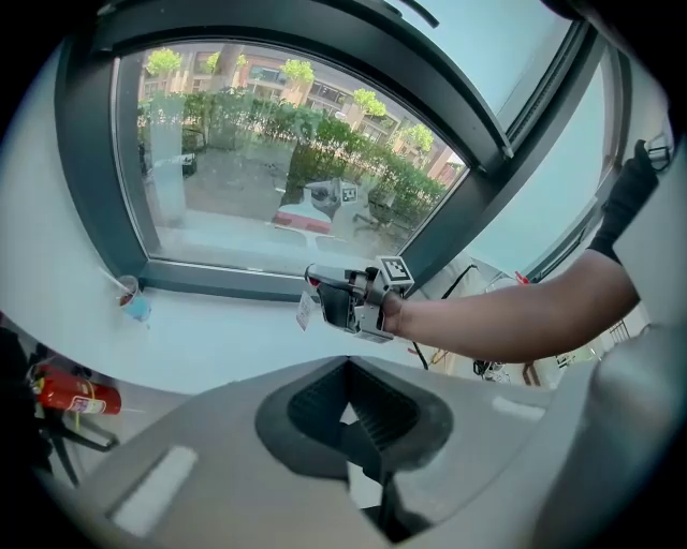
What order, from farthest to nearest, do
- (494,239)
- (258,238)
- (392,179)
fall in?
1. (494,239)
2. (258,238)
3. (392,179)

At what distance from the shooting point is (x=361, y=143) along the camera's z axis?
12.18 inches

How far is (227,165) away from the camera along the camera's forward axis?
0.278 m

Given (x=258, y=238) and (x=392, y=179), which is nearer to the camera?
(x=392, y=179)

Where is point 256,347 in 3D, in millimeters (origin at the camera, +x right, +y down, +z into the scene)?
(-260, 207, 407)

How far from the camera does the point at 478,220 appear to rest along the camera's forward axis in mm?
362

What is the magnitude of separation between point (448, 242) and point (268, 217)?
529 millimetres

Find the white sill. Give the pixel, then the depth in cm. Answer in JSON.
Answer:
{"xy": [220, 339], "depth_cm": 37.4}

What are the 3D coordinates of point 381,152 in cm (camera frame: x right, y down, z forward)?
(8.4, -29.9, 33.2)

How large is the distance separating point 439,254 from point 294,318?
0.515 m

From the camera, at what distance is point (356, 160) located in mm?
341

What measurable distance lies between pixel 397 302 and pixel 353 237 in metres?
0.323

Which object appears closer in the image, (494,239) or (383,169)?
(383,169)

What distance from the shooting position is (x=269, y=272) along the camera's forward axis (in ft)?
1.755

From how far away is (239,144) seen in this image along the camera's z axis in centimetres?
25.3

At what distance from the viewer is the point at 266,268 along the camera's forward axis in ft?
1.744

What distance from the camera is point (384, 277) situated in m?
0.276

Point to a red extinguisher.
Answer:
[71,396]

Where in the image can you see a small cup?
(130, 298)

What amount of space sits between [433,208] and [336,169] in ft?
1.101
